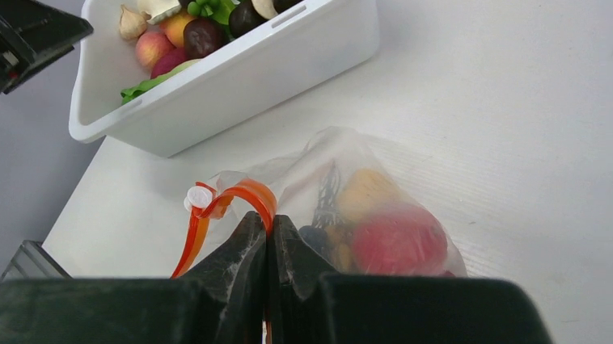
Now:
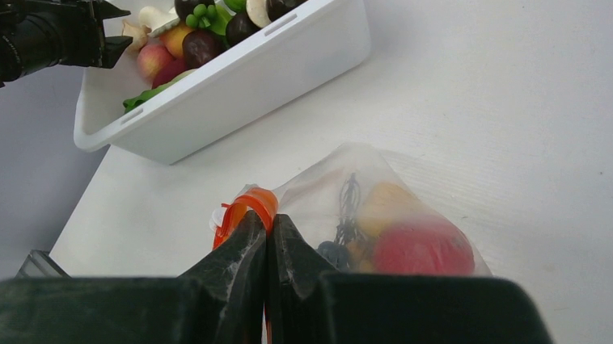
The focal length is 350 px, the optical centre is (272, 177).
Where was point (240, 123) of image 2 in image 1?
[242, 117]
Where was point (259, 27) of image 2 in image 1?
[264, 18]
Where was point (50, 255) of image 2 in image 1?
[43, 246]
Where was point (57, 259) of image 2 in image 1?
[50, 251]
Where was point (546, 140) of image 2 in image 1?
[559, 145]
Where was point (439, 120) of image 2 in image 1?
[448, 121]
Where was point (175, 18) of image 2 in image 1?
[177, 5]
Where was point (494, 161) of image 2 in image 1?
[505, 166]
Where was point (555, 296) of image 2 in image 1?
[564, 307]
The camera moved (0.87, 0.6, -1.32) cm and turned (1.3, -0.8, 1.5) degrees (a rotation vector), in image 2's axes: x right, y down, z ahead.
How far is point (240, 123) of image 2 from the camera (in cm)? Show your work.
Match in image 1: (242, 117)
Lens distortion: small
With the camera's turn undone = (242, 117) rotated by (-1.3, 0.8, -1.5) degrees = (246, 126)
Parallax in x = 246 - 240 = 6 px, too small to triangulate
Depth by eye ≈ 50.7 cm
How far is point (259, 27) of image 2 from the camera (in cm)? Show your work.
Match in image 1: (264, 18)
Lens distortion: small
With the camera's turn undone = (264, 18) rotated by (-1.3, 0.8, -1.5) degrees = (265, 28)
Parallax in x = 265 - 259 = 6 px, too small to triangulate
Depth by eye ≈ 52.5 cm
